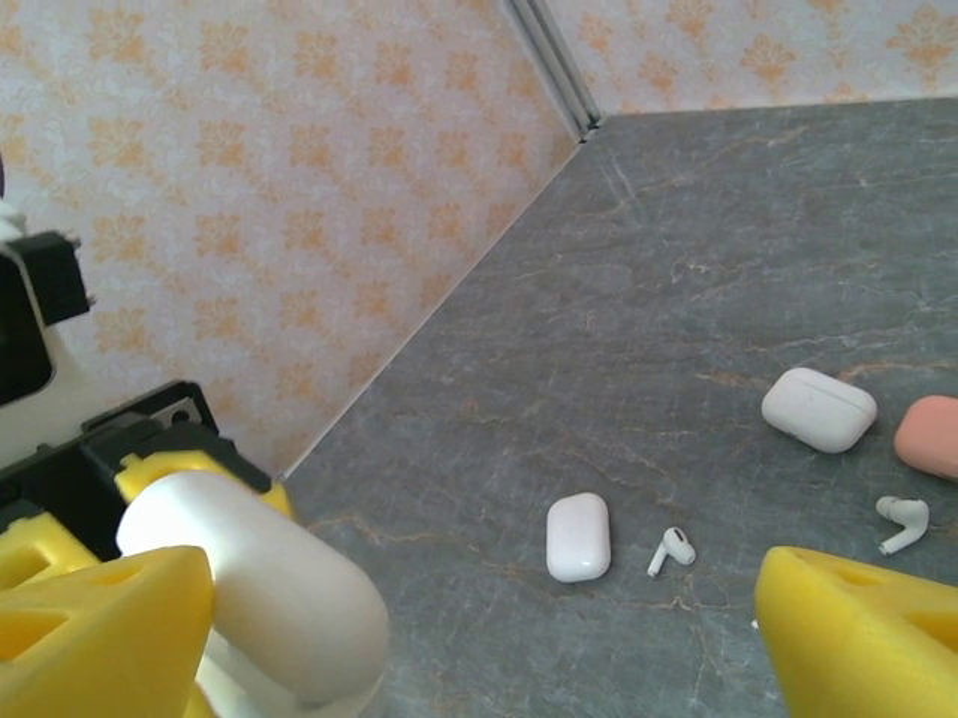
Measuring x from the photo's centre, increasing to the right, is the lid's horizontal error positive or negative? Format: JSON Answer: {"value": "negative"}
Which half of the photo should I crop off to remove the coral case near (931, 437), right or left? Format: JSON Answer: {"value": "right"}
